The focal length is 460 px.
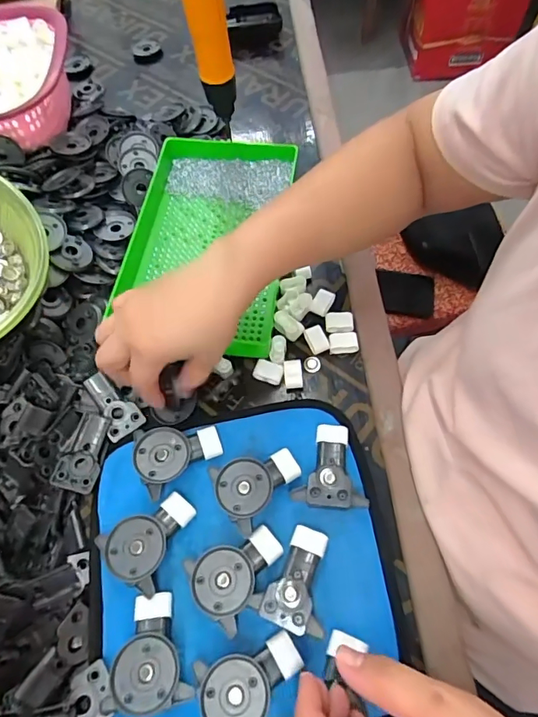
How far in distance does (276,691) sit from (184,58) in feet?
2.337

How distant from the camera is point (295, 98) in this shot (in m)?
0.570

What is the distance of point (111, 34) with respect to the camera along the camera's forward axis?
0.652 meters

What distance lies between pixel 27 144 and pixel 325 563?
0.519 meters

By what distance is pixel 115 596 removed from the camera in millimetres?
340

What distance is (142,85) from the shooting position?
0.611 metres

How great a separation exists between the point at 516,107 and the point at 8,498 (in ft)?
1.437

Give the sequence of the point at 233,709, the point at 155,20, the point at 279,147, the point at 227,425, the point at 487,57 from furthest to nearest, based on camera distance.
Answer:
the point at 487,57, the point at 155,20, the point at 279,147, the point at 227,425, the point at 233,709

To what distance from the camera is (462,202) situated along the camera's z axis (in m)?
0.375

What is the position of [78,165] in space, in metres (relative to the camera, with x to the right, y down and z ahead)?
(-0.208, -0.214, 0.505)

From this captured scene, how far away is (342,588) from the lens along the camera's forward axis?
13.15 inches

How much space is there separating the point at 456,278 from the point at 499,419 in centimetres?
54.7

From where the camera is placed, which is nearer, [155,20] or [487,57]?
[155,20]

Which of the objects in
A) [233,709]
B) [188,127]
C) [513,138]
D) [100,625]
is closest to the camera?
[513,138]

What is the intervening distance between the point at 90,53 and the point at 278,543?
0.687 m

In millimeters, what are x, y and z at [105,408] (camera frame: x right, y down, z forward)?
(-138, 41, 404)

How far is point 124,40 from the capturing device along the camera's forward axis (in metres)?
0.643

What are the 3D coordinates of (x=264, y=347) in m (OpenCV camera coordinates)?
(-0.003, -0.011, 0.419)

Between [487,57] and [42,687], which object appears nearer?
[42,687]

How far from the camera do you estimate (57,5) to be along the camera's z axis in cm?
68.2

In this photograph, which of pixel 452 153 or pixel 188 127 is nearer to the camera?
pixel 452 153

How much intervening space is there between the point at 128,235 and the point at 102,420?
0.195m

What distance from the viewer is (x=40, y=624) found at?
335mm
